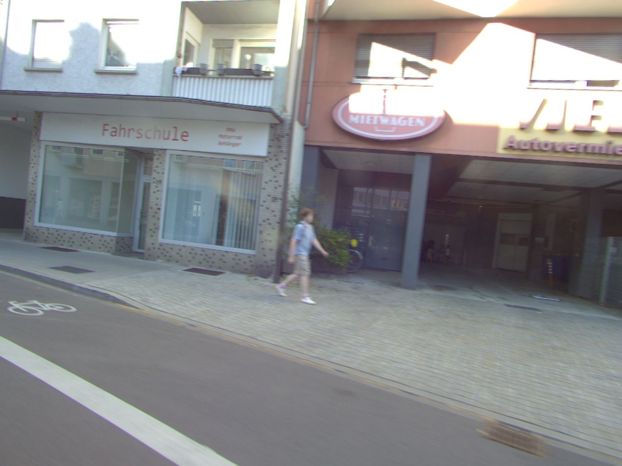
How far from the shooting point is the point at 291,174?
10007mm

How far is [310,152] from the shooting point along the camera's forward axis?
1093 cm

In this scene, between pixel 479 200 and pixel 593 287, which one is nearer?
pixel 593 287

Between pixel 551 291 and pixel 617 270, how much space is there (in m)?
3.19

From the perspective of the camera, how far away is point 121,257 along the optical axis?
10.4 meters

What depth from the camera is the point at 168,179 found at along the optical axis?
34.4ft

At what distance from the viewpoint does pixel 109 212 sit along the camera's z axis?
14.2 m

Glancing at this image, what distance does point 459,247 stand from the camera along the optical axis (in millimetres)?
23811

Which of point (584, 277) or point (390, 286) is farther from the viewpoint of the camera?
point (584, 277)

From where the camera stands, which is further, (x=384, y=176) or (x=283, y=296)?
(x=384, y=176)

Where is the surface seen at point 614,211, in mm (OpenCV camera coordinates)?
(13398, -937, 16767)

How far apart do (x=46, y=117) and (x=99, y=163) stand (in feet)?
7.78

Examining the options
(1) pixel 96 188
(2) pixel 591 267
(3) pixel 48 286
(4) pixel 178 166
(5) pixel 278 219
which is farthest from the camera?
(1) pixel 96 188

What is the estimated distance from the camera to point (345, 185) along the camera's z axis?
14575mm

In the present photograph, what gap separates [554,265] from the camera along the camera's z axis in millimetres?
18186

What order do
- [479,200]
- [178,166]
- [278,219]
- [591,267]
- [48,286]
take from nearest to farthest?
[48,286], [278,219], [178,166], [591,267], [479,200]

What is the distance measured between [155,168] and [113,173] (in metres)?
4.85

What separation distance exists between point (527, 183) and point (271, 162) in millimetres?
8938

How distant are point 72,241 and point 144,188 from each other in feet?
8.18

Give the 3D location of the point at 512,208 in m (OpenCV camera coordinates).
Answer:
(11.46, -1.34, 21.66)

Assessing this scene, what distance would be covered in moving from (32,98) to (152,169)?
3.62 meters

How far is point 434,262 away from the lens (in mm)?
21191

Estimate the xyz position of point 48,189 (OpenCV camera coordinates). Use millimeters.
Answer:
(-7957, -1271, 11791)
